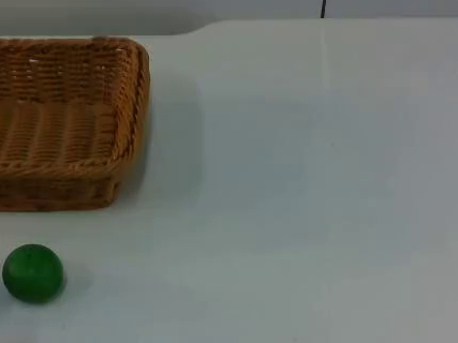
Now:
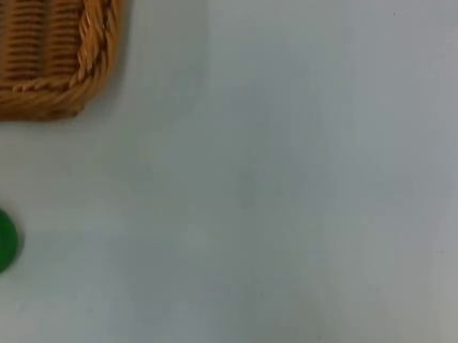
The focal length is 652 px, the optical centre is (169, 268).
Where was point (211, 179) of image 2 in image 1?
[210, 240]
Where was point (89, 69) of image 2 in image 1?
[121, 153]
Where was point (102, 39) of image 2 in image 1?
[130, 139]
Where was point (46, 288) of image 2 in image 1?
[83, 313]
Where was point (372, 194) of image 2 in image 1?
[332, 246]
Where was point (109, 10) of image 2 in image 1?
[135, 124]
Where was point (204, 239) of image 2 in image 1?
[205, 278]
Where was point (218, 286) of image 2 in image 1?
[217, 308]
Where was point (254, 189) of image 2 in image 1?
[242, 245]
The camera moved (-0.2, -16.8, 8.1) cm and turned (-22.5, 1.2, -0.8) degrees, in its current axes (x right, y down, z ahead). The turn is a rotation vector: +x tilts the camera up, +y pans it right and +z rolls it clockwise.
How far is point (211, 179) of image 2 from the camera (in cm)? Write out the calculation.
Match in image 1: (210, 240)
Lens distortion: small
Without the rotation = (210, 240) rotated by (22.5, -1.2, 0.8) degrees = (202, -35)
Parallax in y = -35 - 179 = -214 px
Pixels from centre = -35 - 268 = -303 px
Depth = (focal length × move down - pixels from centre × move ahead) / parallax = (652 × (-16.8) - (-303) × 8.1) / (-214) = (-10953.6 - (-2454.3)) / (-214) = -8499.3 / (-214) = 39.7 cm
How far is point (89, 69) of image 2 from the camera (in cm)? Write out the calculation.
Match in image 1: (121, 153)
Lens distortion: small
Without the rotation = (121, 153) rotated by (22.5, -1.2, 0.8) degrees = (102, -149)
Parallax in y = -149 - 69 = -218 px
Pixels from centre = -149 - 268 = -417 px
Depth = (focal length × move down - pixels from centre × move ahead) / parallax = (652 × (-16.8) - (-417) × 8.1) / (-218) = (-10953.6 - (-3377.7)) / (-218) = -7575.9 / (-218) = 34.8 cm
